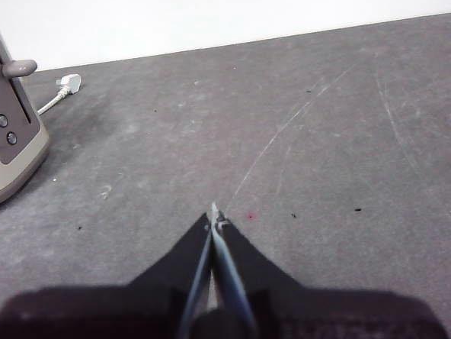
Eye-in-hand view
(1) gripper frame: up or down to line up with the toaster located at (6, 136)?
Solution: You'd move down.
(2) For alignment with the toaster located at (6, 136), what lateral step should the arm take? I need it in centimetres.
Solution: Best guess: 21cm to the left.
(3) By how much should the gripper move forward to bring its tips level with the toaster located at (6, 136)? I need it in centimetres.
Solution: Roughly 23cm.
